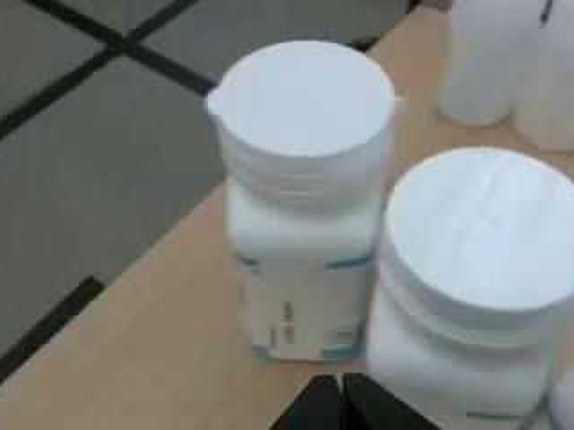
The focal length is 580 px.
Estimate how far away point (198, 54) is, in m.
1.731
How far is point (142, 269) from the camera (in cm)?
20.4
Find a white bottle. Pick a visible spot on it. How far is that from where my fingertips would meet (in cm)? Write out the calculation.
Where the fingertips would meet: at (339, 402), depth ≈ 11.0 cm
White bottle: at (302, 103), depth ≈ 12.7 cm
Ahead = object depth - fingertip depth = 12.7 - 11.0 = 1.7 cm
Right of the fingertips ≈ -0.6 cm
Down from the fingertips ≈ -6.2 cm
Distance = sqrt(ahead^2 + right^2 + down^2) = sqrt(1.7^2 + (-0.6)^2 + (-6.2)^2) = 6.5 cm
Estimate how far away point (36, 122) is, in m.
1.601
